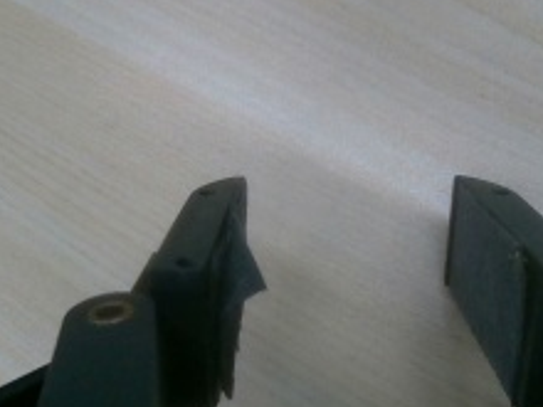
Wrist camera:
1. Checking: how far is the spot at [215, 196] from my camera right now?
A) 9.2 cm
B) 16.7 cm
A)
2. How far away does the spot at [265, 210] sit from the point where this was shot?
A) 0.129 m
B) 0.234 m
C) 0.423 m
A)
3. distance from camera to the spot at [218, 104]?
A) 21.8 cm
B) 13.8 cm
B)
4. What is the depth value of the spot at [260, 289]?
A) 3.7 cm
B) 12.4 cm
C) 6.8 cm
B)
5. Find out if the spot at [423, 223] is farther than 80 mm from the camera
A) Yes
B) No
A)
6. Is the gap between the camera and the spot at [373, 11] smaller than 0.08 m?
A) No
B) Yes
A)
